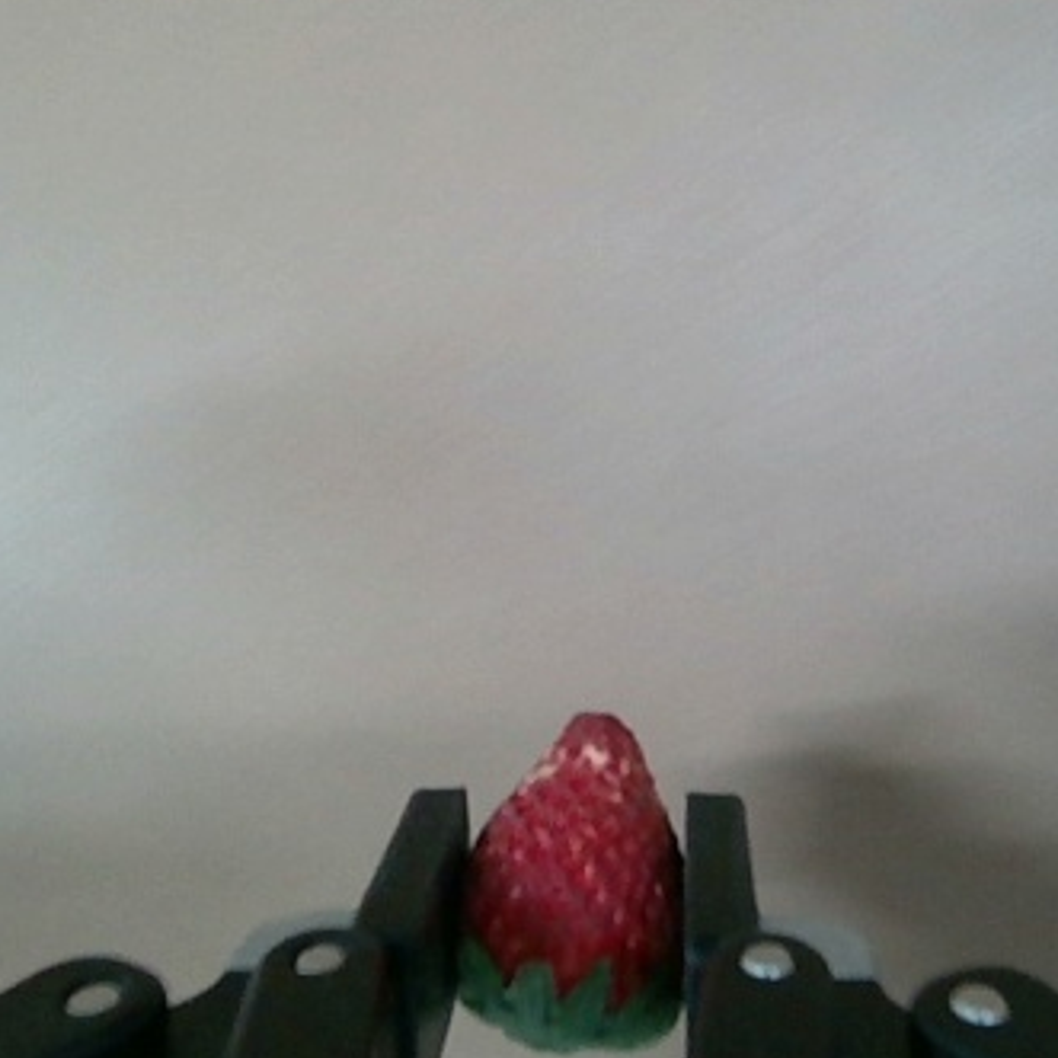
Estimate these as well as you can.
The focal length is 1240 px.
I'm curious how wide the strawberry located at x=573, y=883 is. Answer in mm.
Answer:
roughly 24 millimetres
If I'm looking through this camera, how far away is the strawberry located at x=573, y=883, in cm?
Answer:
Roughly 13.8 centimetres.
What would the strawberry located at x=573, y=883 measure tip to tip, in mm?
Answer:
My estimate is 37 millimetres.
